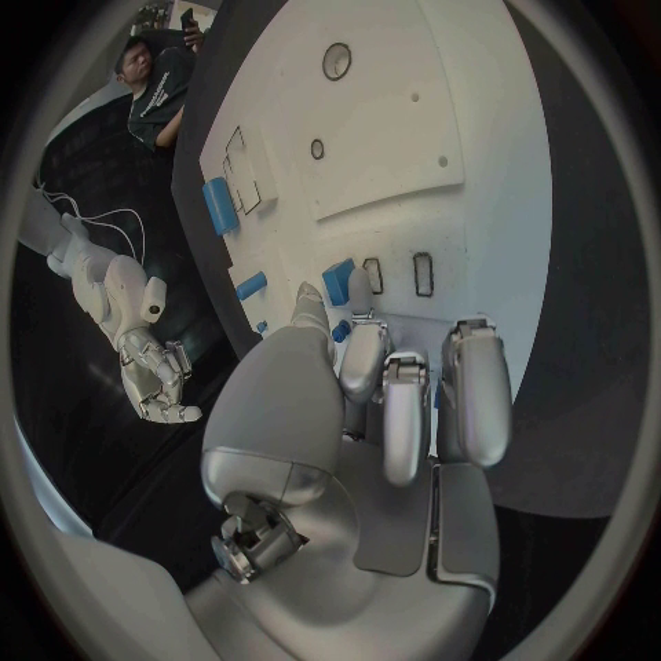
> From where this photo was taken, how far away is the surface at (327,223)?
14.5 centimeters.
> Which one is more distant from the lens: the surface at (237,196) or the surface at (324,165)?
The surface at (237,196).
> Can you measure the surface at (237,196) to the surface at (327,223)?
12.8 centimeters.
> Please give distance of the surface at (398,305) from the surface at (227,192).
23.6 centimeters.
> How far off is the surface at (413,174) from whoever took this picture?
8.6 centimeters.
